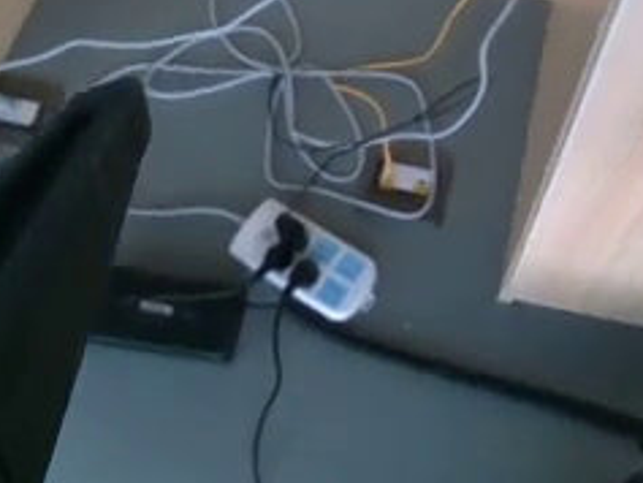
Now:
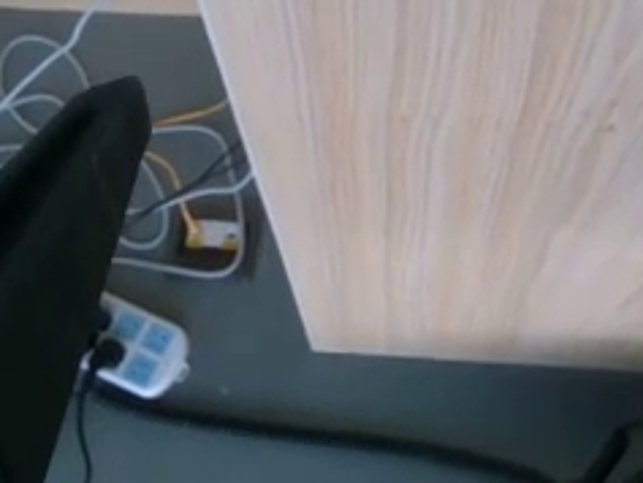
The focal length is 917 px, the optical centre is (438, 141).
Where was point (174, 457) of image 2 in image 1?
[360, 382]
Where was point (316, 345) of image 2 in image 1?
[505, 293]
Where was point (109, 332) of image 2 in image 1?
[306, 253]
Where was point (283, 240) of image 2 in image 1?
[564, 169]
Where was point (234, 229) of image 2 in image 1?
[425, 175]
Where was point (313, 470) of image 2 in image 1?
[491, 413]
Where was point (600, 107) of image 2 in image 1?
out of view
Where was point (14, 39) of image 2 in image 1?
out of view
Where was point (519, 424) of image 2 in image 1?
out of view
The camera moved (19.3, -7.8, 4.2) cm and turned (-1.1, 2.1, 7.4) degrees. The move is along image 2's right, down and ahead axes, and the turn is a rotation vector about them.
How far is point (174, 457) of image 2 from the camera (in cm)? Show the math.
Same point in image 1: (360, 382)
Lens distortion: small
With the camera's turn undone = (360, 382) rotated by (1.1, -2.1, -7.4) degrees = (357, 374)
Shift in x = 357 - 174 = 183 px
Pixels from centre = 357 - 438 = -81 px
Depth = (focal length * move right - pixels from centre * move ahead) / shift = (917 * 19.3 - (-81) * 4.2) / 183 = (17698.1 - (-340.2)) / 183 = 18038.3 / 183 = 98.6 cm
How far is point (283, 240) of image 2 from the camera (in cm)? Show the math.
Same point in image 1: (564, 169)
Lens distortion: small
With the camera's turn undone = (564, 169) rotated by (1.1, -2.1, -7.4) degrees = (531, 137)
Shift in x = 531 - 283 = 248 px
Pixels from centre = 531 - 438 = 93 px
Depth = (focal length * move right - pixels from centre * move ahead) / shift = (917 * 19.3 - 93 * 4.2) / 248 = (17698.1 - 390.6) / 248 = 17307.5 / 248 = 69.8 cm
